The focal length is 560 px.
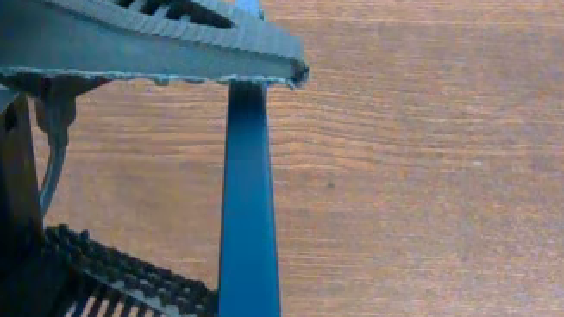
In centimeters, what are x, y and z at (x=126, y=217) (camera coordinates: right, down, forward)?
(-9.8, 3.7, 34.6)

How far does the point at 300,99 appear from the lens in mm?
378

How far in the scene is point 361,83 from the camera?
0.384 m

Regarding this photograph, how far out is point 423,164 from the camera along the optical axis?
0.368 metres

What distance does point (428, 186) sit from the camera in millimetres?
363

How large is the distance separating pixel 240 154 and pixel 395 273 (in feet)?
0.851

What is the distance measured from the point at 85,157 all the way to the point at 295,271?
15.3 centimetres

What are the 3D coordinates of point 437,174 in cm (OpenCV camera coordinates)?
(10.0, 1.1, 36.6)

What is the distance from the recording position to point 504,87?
0.389m

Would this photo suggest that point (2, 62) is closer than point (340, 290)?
Yes

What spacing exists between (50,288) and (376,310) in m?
0.223

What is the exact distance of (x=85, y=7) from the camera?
93 mm

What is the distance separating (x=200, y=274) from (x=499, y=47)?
25.6 centimetres

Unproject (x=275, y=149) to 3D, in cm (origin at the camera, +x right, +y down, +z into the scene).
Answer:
(-0.5, -0.6, 36.5)

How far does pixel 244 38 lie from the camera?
0.107 meters

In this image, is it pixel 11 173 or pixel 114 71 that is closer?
pixel 114 71

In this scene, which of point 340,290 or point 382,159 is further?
point 382,159

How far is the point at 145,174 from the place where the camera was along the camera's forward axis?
1.167 feet

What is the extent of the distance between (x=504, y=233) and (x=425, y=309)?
71 mm

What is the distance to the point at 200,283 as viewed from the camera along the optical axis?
0.165 metres

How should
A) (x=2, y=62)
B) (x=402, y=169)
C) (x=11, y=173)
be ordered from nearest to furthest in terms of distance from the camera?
(x=2, y=62)
(x=11, y=173)
(x=402, y=169)

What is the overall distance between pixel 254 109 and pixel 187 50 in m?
0.023

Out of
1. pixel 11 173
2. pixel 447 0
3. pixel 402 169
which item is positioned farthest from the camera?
pixel 447 0
